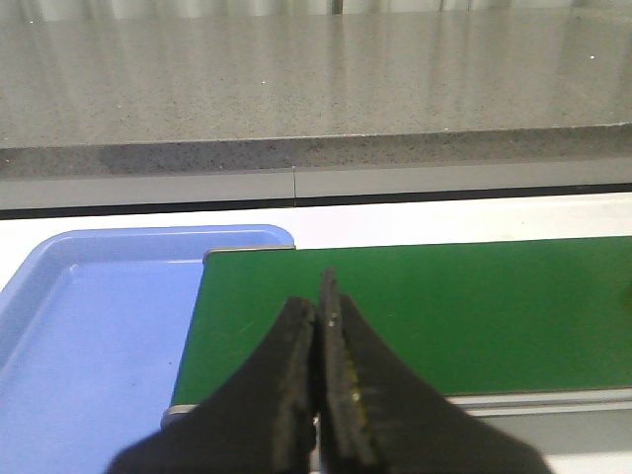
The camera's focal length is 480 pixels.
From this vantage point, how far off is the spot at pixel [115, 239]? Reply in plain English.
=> The camera is 50.5 cm from the spot at pixel [115, 239].
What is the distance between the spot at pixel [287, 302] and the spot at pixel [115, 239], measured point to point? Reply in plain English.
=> roughly 44.2 cm
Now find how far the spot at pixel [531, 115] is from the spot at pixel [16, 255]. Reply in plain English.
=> About 61.7 cm.
